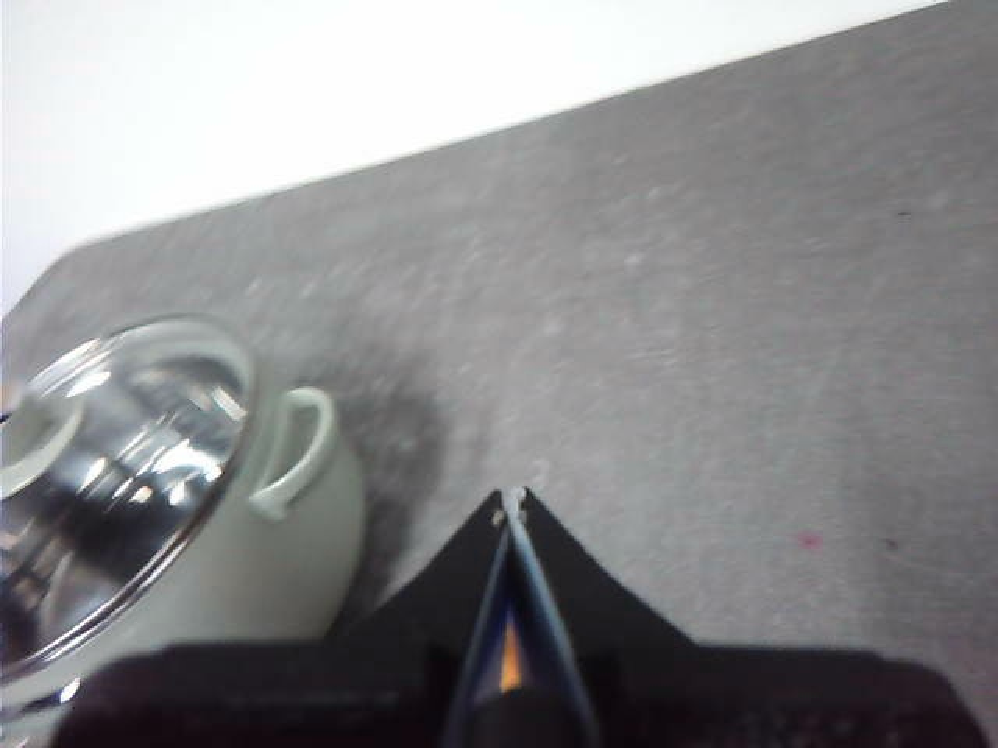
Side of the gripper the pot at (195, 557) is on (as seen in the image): left
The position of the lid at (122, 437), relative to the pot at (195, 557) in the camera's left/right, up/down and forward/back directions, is 10.6 cm left, 4.3 cm up and 13.2 cm forward.
